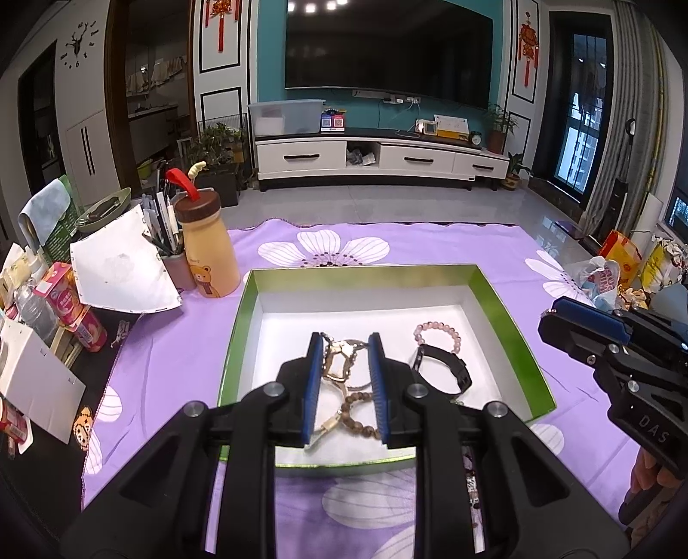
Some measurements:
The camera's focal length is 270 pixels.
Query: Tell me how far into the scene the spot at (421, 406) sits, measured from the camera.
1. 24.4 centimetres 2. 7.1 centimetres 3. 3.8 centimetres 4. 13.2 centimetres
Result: 2
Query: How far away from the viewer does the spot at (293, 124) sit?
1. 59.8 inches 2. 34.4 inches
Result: 1
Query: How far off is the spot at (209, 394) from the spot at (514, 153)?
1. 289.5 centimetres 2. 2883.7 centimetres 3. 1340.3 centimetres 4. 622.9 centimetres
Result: 1
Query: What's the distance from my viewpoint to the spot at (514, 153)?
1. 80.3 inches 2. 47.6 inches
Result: 1
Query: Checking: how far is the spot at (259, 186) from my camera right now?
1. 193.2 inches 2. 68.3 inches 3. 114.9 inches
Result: 2
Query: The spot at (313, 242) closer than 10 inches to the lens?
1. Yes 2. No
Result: 2
